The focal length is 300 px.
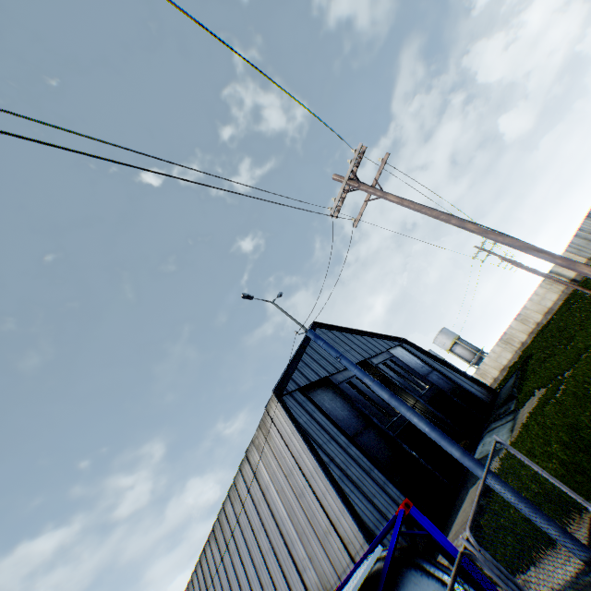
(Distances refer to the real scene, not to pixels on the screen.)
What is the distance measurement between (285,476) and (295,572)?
467 centimetres

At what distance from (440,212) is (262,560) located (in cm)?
2216

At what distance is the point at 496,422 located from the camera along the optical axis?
23.0 meters

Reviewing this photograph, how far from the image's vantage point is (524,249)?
6.68 m

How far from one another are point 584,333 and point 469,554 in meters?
18.6

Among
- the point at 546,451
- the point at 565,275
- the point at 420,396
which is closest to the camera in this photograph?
the point at 546,451

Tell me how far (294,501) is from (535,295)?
48141 mm

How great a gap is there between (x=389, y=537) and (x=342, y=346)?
1658 centimetres

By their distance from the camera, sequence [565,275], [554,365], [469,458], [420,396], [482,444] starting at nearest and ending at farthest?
[469,458]
[554,365]
[482,444]
[420,396]
[565,275]

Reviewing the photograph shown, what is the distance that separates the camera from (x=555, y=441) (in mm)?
10461

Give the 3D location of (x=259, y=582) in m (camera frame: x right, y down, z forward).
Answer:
(-2.25, 17.71, 18.25)

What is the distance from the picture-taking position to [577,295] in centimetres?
3047

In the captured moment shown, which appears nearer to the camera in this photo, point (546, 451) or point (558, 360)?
point (546, 451)

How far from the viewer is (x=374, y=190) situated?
893cm

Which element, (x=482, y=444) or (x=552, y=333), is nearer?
(x=482, y=444)

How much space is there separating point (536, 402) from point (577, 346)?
4.58m

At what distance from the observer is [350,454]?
1703 centimetres

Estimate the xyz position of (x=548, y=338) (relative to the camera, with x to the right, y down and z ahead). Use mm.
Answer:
(25627, 4341, 29875)

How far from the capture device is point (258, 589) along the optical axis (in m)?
18.5

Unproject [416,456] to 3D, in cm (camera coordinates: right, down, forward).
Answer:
(763, 1020, 1870)

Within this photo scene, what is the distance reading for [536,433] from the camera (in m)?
12.4

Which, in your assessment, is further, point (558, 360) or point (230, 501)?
point (230, 501)

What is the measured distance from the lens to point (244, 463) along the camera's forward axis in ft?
68.5
